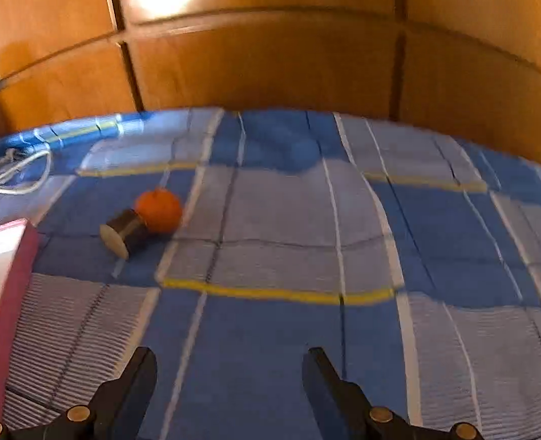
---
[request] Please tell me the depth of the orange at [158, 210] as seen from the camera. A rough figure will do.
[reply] 24 cm
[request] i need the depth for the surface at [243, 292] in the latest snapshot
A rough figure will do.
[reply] 21 cm
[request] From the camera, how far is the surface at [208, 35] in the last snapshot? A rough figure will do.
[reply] 38 cm
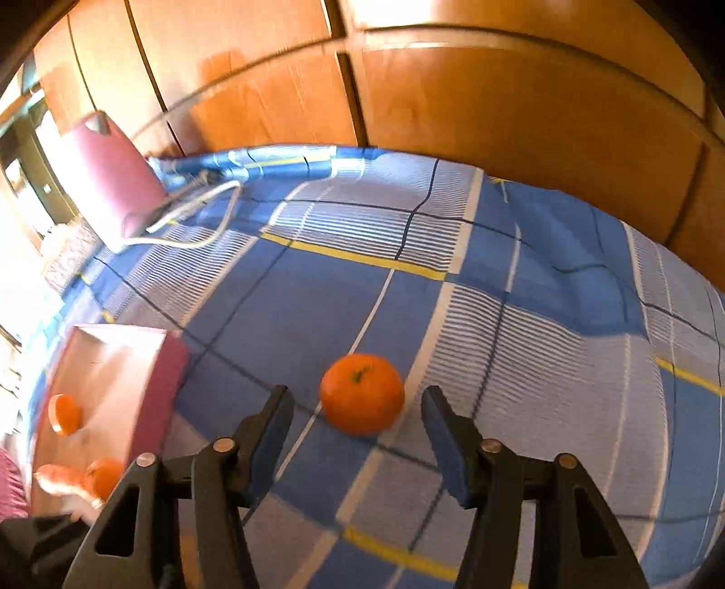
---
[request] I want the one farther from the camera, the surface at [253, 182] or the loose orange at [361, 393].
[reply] The surface at [253, 182]
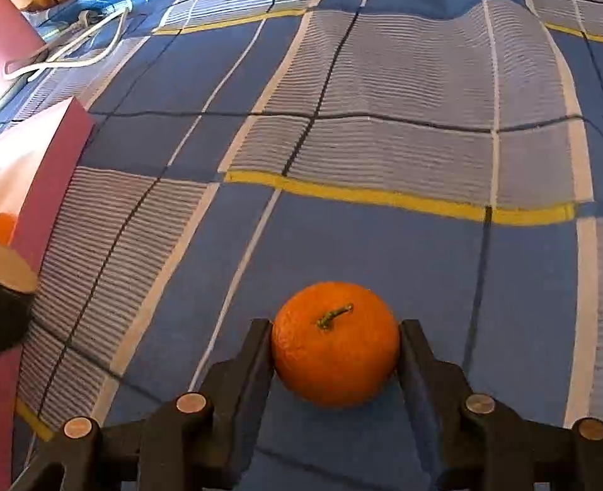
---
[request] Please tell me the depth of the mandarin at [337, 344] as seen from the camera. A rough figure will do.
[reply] 10 cm
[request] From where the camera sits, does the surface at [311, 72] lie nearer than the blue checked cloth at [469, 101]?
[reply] No
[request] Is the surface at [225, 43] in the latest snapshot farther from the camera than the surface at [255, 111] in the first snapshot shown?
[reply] No
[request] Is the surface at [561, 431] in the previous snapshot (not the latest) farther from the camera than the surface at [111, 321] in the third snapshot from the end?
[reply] No
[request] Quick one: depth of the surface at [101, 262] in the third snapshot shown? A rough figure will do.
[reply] 19 cm
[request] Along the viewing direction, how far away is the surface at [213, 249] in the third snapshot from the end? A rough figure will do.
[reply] 24 cm
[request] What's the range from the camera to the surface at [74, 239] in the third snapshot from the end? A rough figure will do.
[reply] 25 cm
